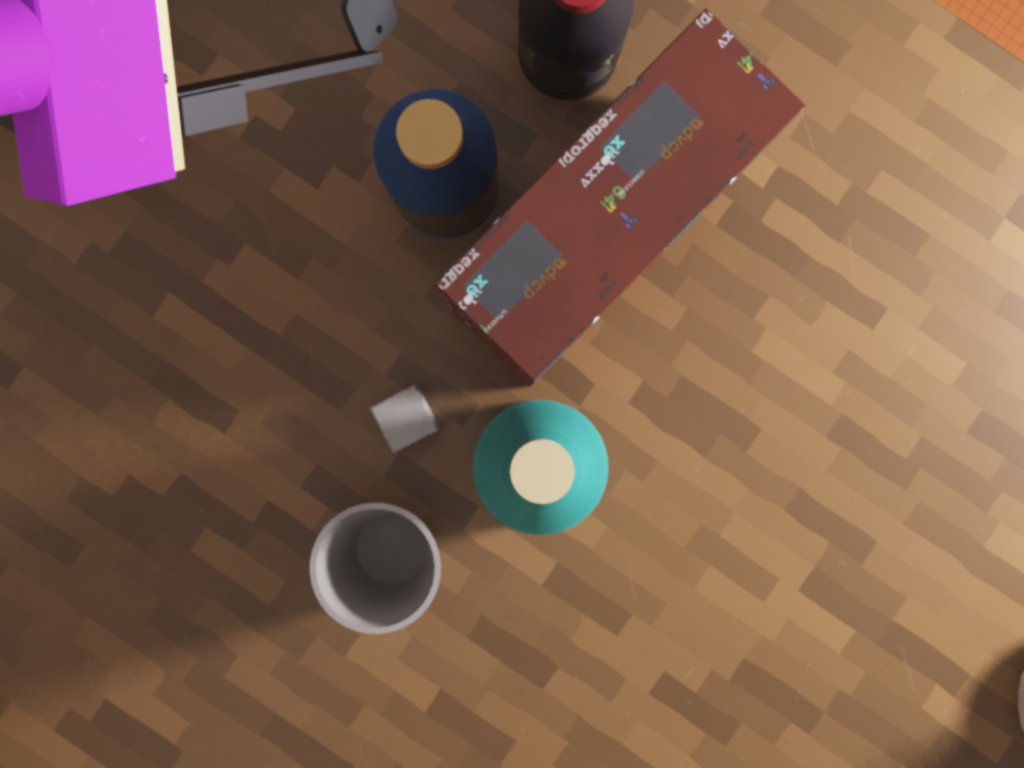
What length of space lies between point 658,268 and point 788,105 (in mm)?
227

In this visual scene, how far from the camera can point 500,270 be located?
658mm

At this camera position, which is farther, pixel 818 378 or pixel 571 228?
pixel 818 378

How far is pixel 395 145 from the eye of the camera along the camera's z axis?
2.396ft

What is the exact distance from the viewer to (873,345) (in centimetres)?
87.6

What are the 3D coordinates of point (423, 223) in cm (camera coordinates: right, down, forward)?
(-4.7, -8.5, 81.5)

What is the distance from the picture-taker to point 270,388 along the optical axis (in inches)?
34.48

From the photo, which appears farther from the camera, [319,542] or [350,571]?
[350,571]

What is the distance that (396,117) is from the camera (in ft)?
2.426

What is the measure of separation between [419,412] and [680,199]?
0.804 ft

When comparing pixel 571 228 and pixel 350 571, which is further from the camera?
pixel 350 571

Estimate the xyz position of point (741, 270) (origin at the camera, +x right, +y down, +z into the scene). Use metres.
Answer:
(0.131, -0.065, 0.876)

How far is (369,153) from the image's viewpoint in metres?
0.877

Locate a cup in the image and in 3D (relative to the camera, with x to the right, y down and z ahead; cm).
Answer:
(375, 568), at (-7.7, 10.5, 87.1)

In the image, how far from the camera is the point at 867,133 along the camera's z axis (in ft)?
2.878

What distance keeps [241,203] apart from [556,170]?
0.917 ft

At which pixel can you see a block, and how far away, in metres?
(404,418), 0.847 metres

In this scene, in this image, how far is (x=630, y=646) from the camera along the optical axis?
2.868 ft

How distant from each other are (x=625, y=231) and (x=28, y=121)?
0.247 m
